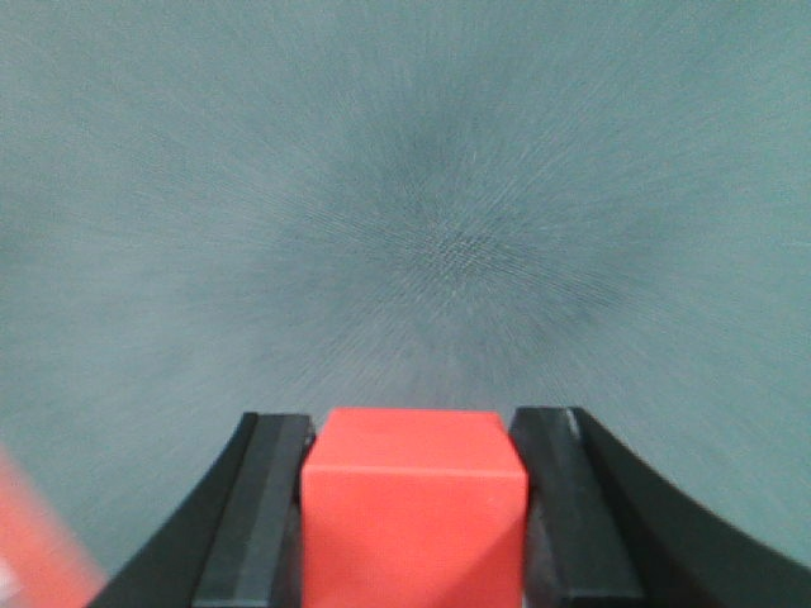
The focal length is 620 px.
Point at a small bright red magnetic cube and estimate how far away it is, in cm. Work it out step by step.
Location: (415, 493)
Opposite edges: (302, 507), (525, 507)
Span in the image = 525 - 302 = 223 px
Actual span ≈ 3.4 cm
Depth = focal length · actual span / span in the image = 620 · 3.4 / 223 = 9.5 cm
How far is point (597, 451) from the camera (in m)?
0.096
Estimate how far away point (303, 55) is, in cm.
24.3
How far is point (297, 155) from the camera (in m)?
0.237
